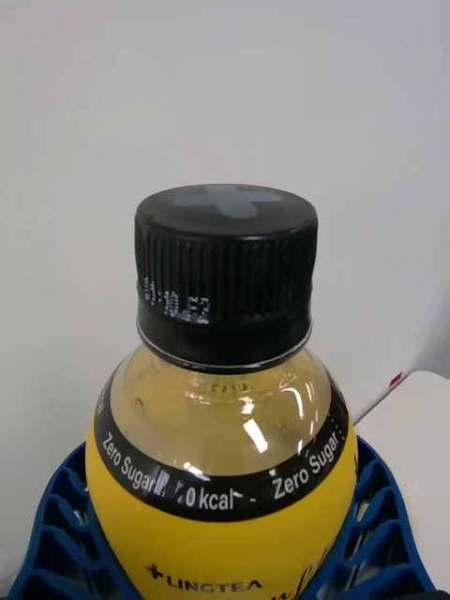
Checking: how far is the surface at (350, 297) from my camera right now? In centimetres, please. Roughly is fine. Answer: 46 centimetres
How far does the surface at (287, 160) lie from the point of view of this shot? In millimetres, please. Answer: 303 millimetres
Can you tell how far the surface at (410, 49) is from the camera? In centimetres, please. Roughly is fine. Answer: 34 centimetres
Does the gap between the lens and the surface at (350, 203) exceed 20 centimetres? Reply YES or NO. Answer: YES
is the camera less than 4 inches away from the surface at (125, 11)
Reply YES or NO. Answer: NO
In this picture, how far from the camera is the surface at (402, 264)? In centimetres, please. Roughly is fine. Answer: 51 centimetres
